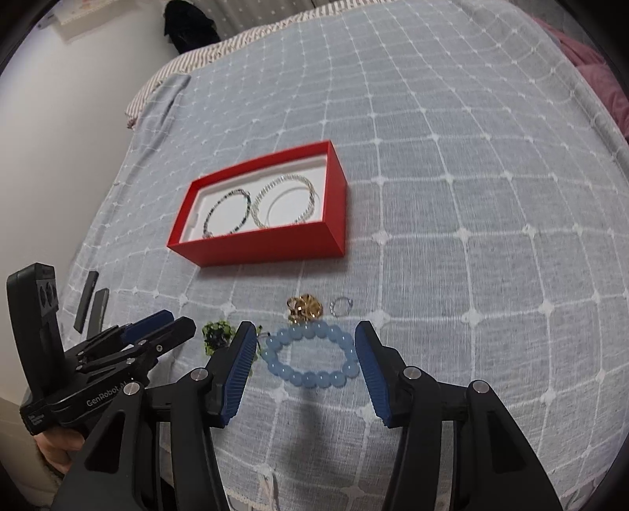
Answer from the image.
- camera depth of the surface at x=225, y=306 (cm): 23.1
- camera depth of the surface at x=468, y=179 (cm): 19.0
- camera depth of the surface at x=498, y=250 (cm): 15.1
- camera depth of the surface at x=180, y=297 (cm): 26.2
- camera depth of the surface at x=247, y=401 (cm): 17.6
